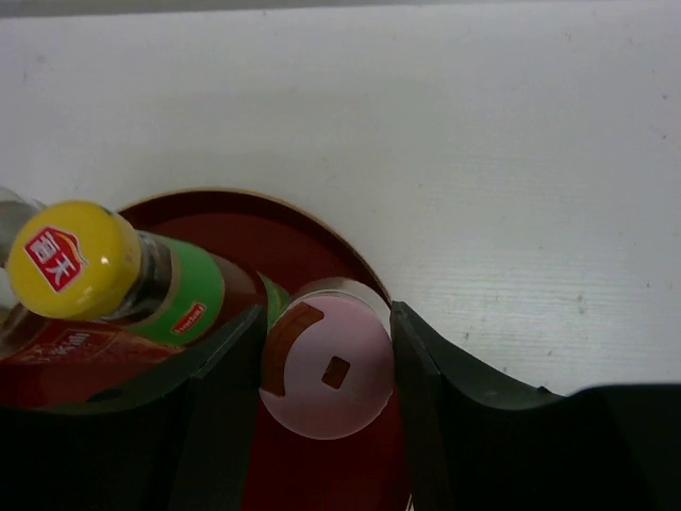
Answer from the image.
The spot at [400, 35] appears at a camera distance of 34.2 centimetres.
The distance from the camera to the spot at [177, 479] is 6.8 centimetres.
The spot at [442, 39] is at a depth of 33.6 centimetres.
In this image, the depth of the spot at [77, 63] is roughly 37.8 centimetres.
The distance from the camera to the spot at [289, 115] is 33.7 centimetres.
The spot at [493, 363] has a depth from the camera of 27.3 centimetres.
The distance from the camera to the spot at [620, 258] comes out to 27.9 centimetres.
